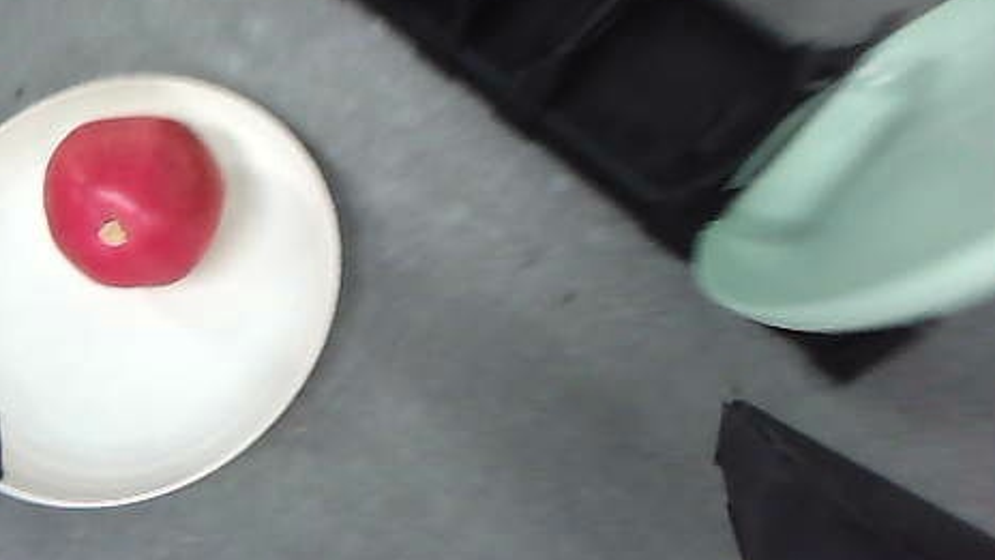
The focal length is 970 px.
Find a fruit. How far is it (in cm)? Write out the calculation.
Position in the image: (131, 202)
Opposite edges: (43, 201), (221, 201)
Size in pixels = 221 − 43 = 178 px
True size ≈ 7.4 cm
Distance from the camera = focal length × true size ÷ size in pixels = 970 × 7.4 ÷ 178 = 40.3 cm
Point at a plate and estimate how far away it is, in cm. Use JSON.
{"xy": [194, 380], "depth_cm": 44.0}
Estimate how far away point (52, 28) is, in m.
0.519
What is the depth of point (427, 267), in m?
0.453
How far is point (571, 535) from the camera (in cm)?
40.5
